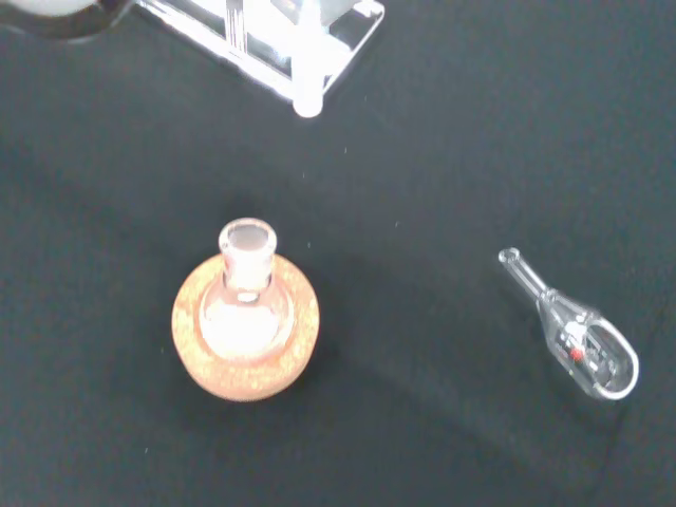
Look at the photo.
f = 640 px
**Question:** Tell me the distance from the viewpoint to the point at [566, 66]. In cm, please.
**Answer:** 47.1cm

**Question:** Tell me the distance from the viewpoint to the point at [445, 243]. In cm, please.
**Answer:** 40.7cm

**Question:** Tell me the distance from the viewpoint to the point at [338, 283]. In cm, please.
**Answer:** 38.8cm

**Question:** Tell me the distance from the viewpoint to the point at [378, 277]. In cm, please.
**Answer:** 39.3cm

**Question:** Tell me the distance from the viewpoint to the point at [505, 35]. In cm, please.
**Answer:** 47.6cm

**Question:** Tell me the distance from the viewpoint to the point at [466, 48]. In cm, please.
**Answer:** 46.7cm

